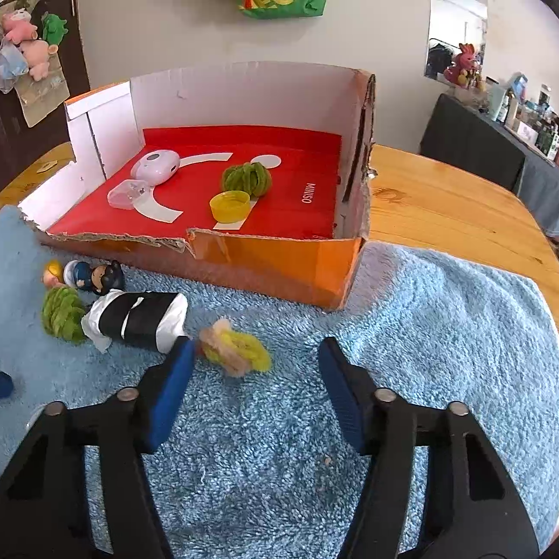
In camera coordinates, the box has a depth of 12cm.
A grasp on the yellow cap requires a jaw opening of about 3cm.
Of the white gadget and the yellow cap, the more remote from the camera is the white gadget.
